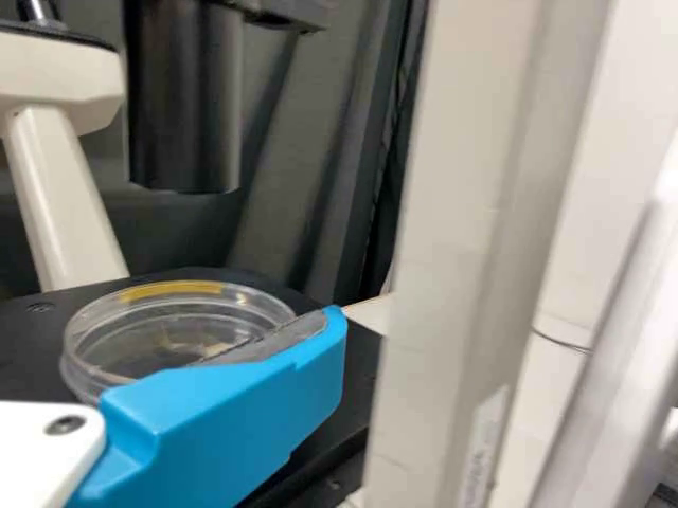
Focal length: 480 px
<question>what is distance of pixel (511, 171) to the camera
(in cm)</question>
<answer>8.3 centimeters</answer>
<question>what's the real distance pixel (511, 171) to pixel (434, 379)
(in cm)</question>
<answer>4.4 centimeters</answer>
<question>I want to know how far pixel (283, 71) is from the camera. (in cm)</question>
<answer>77.2 centimeters</answer>
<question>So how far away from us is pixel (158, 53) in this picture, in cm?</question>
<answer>17.0 centimeters</answer>
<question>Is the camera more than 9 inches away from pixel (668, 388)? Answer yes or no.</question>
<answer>no</answer>
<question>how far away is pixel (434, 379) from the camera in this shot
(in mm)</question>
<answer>98 millimeters</answer>
